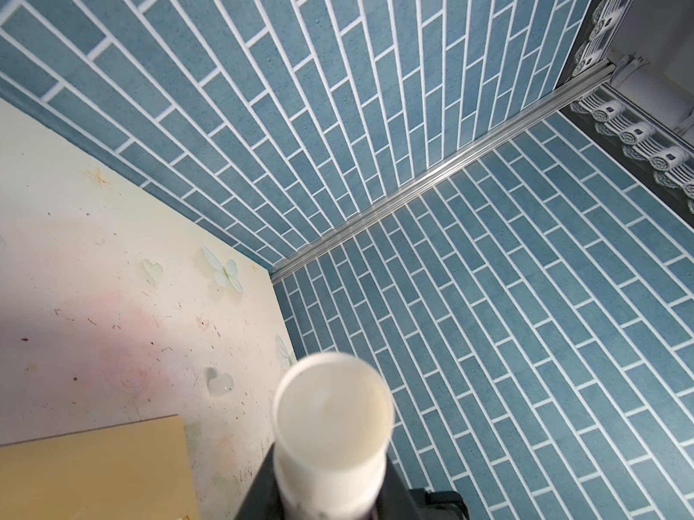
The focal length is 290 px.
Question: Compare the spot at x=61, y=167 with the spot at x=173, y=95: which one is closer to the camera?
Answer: spot at x=61, y=167

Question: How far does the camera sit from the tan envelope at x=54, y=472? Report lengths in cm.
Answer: 18.9

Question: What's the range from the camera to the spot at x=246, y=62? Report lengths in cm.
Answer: 42.2

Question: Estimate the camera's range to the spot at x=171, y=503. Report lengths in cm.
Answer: 25.6

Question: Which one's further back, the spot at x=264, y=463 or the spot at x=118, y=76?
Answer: spot at x=118, y=76

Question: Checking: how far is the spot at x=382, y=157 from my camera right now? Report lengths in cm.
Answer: 69.5

